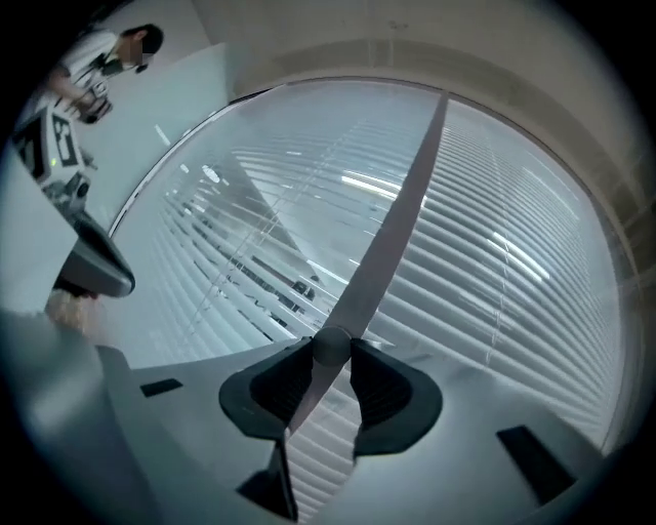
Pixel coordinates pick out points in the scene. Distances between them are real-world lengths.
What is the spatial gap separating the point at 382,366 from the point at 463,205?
0.204 metres

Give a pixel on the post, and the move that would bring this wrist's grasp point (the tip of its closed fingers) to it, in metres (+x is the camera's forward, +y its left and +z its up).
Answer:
(401, 215), offset (0.041, -0.081, 0.099)

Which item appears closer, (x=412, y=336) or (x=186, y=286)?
(x=412, y=336)

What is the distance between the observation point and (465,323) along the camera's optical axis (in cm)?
10.6

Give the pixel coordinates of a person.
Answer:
(92, 62)

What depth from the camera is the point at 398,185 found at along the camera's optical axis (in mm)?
188

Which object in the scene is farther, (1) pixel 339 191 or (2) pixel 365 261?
(1) pixel 339 191

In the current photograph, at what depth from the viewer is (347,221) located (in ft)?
0.575

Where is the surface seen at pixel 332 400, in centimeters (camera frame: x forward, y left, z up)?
(9.6, -0.3, -10.9)

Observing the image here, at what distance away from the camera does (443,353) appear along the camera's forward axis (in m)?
0.099

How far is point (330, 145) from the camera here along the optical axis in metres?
0.247

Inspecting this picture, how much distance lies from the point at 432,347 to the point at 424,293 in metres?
0.046

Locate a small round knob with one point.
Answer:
(330, 349)

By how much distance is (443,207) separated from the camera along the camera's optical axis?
0.153m

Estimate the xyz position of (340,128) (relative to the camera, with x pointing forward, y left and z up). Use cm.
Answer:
(26.9, -2.5, 27.8)

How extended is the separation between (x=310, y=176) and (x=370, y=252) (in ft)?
0.537

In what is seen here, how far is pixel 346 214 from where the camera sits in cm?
18.0

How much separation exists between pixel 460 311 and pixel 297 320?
153 mm

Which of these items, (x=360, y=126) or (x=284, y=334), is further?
(x=360, y=126)

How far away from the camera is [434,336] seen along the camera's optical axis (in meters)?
0.107
